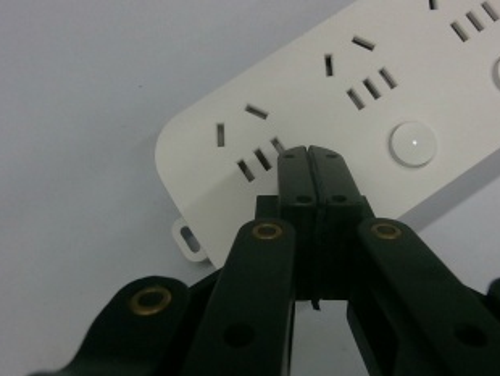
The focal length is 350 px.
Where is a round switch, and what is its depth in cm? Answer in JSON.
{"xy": [413, 141], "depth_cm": 11.1}
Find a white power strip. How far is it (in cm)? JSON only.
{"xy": [416, 81], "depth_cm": 11.4}
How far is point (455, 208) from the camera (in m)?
0.141
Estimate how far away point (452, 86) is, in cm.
11.4
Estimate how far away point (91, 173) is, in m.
0.144
